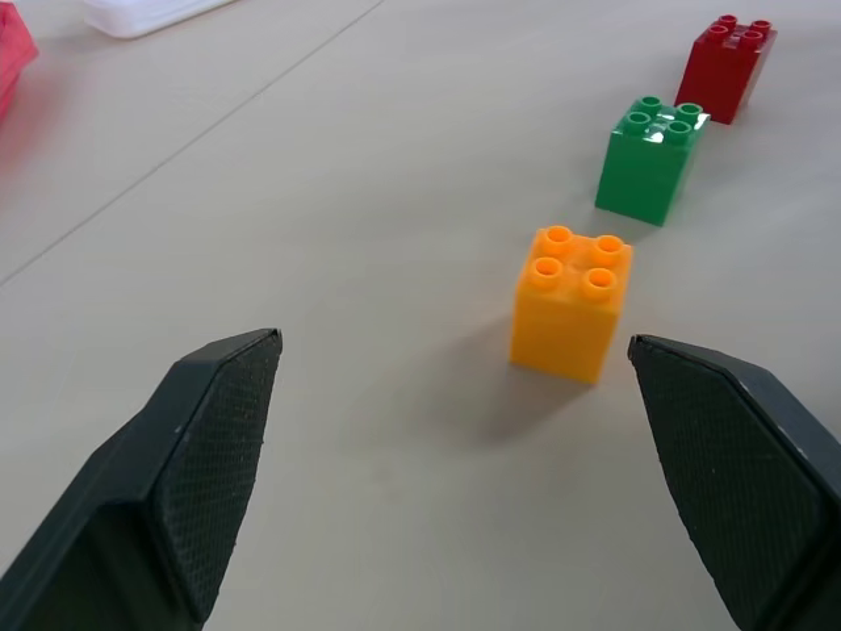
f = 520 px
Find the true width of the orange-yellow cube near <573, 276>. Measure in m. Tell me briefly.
Around 0.030 m, I'd say.
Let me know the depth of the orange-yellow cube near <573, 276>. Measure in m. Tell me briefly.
0.156 m.
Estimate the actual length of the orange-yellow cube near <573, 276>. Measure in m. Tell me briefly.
0.045 m.
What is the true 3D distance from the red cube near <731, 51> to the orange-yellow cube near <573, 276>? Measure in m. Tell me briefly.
About 0.187 m apart.
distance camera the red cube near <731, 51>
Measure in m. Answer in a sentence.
The depth is 0.252 m.
